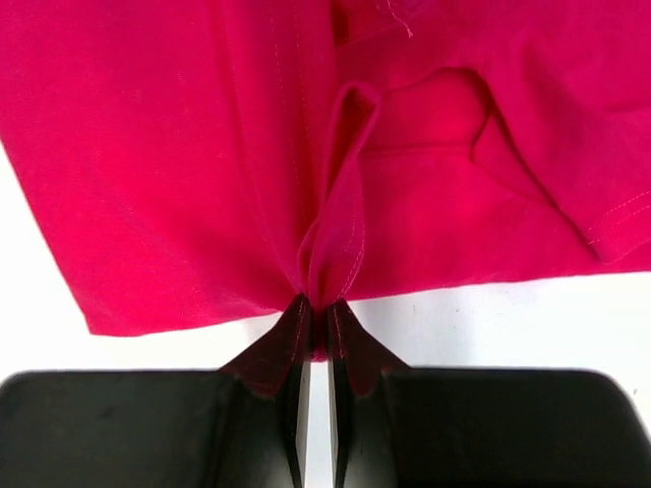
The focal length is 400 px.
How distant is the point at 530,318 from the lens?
0.719 ft

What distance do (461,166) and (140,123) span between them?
148mm

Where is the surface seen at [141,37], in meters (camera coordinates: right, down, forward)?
(-0.075, -0.086, 0.166)

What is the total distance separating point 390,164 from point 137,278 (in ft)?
0.449

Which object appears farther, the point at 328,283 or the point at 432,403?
the point at 328,283

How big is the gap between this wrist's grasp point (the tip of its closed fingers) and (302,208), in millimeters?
43

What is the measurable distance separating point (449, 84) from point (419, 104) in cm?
1.5

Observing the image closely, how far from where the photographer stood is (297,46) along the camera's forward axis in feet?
0.522

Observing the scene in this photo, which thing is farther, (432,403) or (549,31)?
(549,31)

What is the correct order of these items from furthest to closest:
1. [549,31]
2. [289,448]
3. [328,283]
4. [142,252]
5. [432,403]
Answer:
[142,252], [549,31], [328,283], [289,448], [432,403]

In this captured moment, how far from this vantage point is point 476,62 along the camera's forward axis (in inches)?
6.66

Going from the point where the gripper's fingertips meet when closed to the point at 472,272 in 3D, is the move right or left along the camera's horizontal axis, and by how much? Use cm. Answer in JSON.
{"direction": "right", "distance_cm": 7.8}

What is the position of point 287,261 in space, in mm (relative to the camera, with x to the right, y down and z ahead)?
(-14, 8, 167)

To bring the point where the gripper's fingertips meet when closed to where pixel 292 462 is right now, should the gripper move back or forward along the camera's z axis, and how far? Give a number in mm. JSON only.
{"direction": "back", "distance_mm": 83}

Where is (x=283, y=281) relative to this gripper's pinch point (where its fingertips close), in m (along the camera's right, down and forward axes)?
(-0.019, -0.002, 0.047)

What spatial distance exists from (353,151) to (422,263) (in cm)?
7.3

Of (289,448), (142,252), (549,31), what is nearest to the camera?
(289,448)

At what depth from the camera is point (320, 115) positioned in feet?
0.545

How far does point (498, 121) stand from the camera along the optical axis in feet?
0.592

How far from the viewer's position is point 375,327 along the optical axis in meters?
0.223

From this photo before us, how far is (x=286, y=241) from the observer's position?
0.562 ft

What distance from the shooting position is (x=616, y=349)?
225 millimetres

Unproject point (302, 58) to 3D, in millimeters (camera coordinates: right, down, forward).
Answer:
(-8, -74, 160)

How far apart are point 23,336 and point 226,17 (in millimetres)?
209

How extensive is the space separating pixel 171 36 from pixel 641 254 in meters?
0.242

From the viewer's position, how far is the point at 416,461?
29mm

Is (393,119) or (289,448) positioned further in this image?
(393,119)
